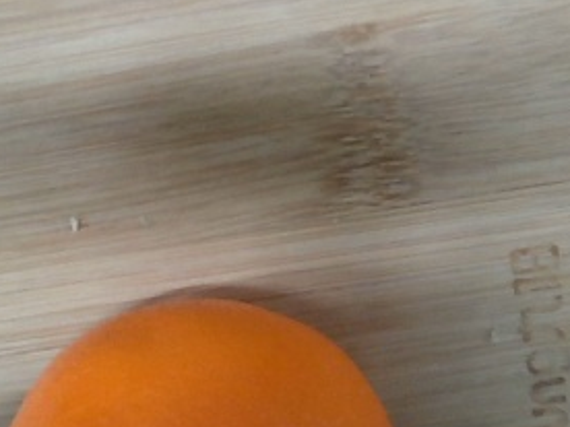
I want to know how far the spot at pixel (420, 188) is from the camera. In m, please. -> 0.161 m
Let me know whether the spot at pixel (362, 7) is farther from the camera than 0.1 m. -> yes
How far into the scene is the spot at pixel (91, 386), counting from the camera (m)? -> 0.134 m
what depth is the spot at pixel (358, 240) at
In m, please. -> 0.164 m
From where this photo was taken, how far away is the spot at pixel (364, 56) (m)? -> 0.154 m
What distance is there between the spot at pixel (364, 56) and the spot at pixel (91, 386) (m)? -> 0.078 m
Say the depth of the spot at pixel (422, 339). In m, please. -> 0.171 m
